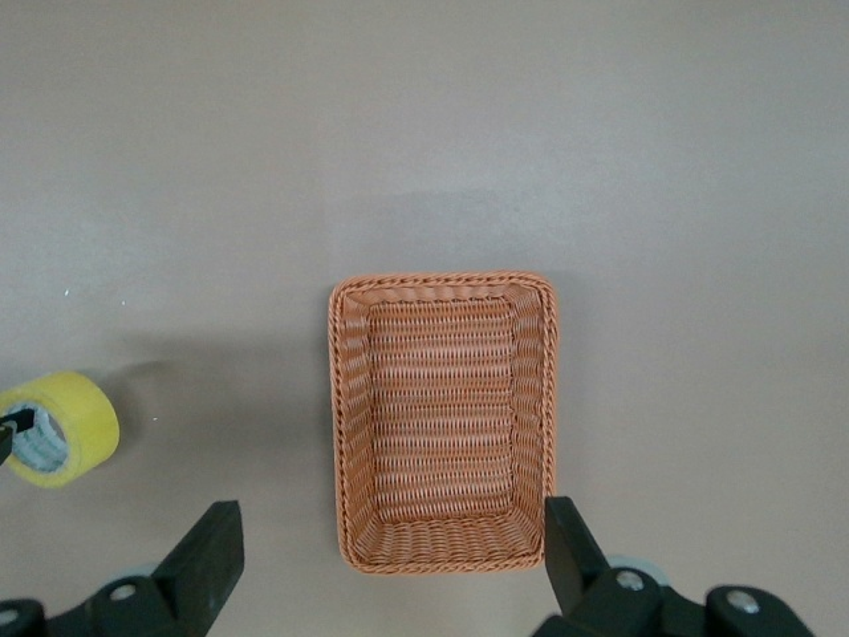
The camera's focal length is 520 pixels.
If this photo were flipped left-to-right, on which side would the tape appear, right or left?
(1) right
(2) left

1

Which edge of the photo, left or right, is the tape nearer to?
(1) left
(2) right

1

